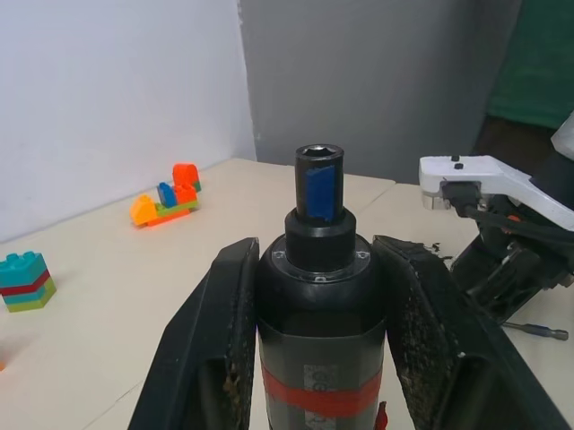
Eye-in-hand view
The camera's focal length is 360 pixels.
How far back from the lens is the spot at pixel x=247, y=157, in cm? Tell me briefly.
Maybe 87.3 cm.
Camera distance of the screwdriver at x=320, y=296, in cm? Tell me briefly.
Roughly 7.7 cm.
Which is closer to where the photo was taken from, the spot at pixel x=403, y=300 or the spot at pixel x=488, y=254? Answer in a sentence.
The spot at pixel x=403, y=300 is nearer.
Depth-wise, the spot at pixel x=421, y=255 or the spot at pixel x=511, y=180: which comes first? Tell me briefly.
Going with the spot at pixel x=421, y=255.
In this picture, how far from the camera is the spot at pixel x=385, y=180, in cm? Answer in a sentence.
I'd estimate 60.1 cm.
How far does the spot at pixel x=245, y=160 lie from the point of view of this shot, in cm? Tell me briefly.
Close to 80.0 cm.
